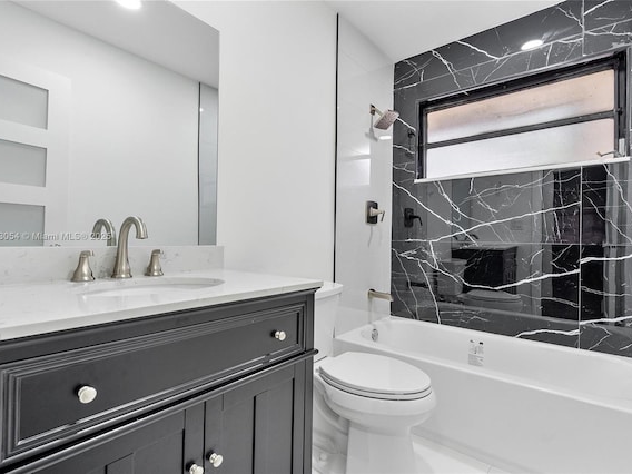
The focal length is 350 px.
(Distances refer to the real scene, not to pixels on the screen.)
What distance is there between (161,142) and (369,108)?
1.70m

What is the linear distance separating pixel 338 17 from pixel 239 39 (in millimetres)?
1034

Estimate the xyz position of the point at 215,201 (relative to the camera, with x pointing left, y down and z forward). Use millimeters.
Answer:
(428, -149, 1502)

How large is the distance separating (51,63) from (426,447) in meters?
2.22

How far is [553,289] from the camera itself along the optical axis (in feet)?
7.21

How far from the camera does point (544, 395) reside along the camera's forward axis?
152 cm

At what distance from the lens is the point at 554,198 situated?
2193 millimetres

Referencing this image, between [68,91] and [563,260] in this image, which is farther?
[563,260]

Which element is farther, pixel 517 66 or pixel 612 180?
pixel 517 66

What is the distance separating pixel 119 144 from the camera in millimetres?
1219

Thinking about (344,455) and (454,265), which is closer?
(344,455)

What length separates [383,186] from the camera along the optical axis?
2776 mm

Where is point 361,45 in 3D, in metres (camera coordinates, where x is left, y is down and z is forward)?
(-0.33, -1.39, 2.52)

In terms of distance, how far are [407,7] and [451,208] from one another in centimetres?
138

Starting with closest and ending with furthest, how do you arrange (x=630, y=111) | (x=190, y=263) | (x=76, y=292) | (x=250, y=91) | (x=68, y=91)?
(x=76, y=292) < (x=68, y=91) < (x=190, y=263) < (x=250, y=91) < (x=630, y=111)

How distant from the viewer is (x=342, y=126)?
2.31 meters

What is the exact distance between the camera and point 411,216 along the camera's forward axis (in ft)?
9.22

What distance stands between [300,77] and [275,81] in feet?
0.82

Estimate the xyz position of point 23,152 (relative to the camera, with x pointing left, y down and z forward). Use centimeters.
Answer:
(82, -24, 100)

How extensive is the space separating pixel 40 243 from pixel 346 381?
118 centimetres

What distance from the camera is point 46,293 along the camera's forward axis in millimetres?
834

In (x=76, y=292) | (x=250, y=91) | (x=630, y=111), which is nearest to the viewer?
(x=76, y=292)

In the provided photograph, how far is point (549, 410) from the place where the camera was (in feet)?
4.94
